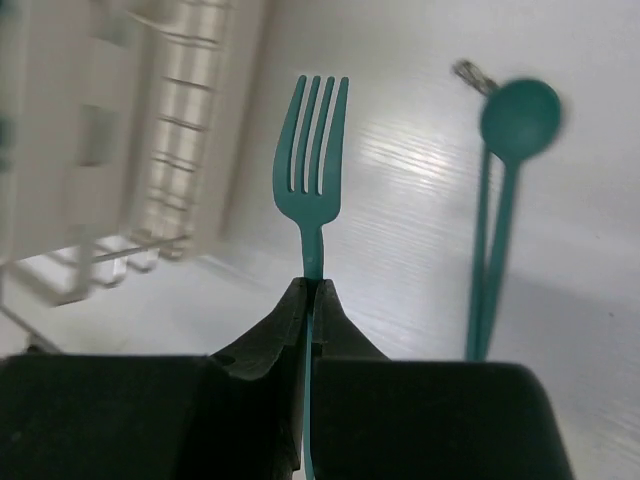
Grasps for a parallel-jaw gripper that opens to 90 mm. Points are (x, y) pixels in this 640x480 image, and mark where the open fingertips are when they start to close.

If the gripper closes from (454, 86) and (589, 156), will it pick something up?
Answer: No

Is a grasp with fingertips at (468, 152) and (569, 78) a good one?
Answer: Yes

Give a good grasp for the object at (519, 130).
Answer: [[450, 158], [597, 72]]

